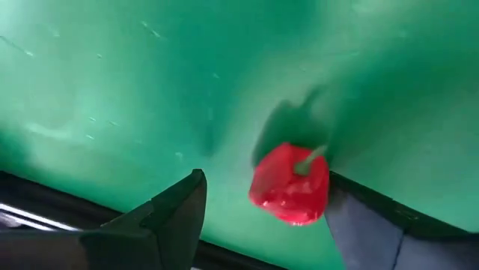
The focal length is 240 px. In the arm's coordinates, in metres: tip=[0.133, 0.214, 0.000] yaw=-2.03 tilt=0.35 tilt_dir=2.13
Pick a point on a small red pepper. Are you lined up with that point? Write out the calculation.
Small red pepper: at (291, 186)
Going straight down, the gripper lands at: (263, 179)
Error right in the image ≈ 0.011 m
Error up in the image ≈ 0.011 m (as if seen from straight overhead; perspective puts the point's pixel below the landing spot)
Image right, in the arm's axes = (cos(yaw), sin(yaw)) = (cos(-2.03), sin(-2.03)) = (-0.443, -0.896)
Image up, in the arm's axes = (-sin(yaw), cos(yaw)) = (0.896, -0.443)
Move = error right × image right + error up × image up = 0.011 × (-0.443, -0.896) + 0.011 × (0.896, -0.443) = (0.005, -0.015) m
New position = tip + move = (0.133, 0.214) + (0.005, -0.015) = (0.138, 0.199) m
Distance to move = √(0.005² + (-0.015)²) = 0.016 m
Lined up (within 0.02 m)? 0.016 < 0.02, so yes
